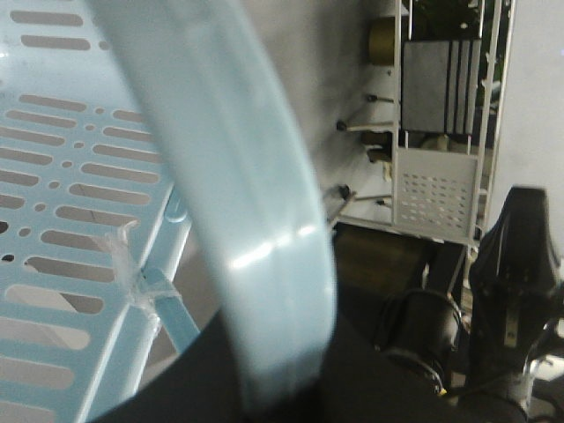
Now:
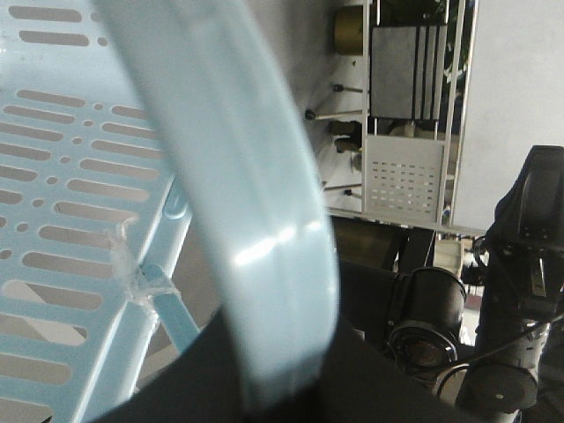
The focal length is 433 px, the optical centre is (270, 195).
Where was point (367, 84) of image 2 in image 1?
[397, 97]
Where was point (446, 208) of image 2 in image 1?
[478, 222]
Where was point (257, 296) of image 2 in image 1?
moved
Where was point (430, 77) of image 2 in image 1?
[463, 92]
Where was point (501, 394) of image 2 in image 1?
out of view
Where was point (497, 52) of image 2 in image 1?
[533, 67]
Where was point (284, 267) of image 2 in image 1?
moved
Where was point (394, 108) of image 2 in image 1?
[425, 122]
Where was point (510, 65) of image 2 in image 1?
[547, 80]
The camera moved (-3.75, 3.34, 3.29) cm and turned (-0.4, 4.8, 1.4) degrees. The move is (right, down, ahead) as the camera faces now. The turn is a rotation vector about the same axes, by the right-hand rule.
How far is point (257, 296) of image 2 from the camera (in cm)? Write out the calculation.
Same point in image 1: it moved, so can't triangulate
Depth by eye ≈ 6.2 cm
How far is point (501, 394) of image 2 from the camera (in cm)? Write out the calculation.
Same point in image 1: out of view, so can't triangulate
Depth by eye ≈ 39.7 cm
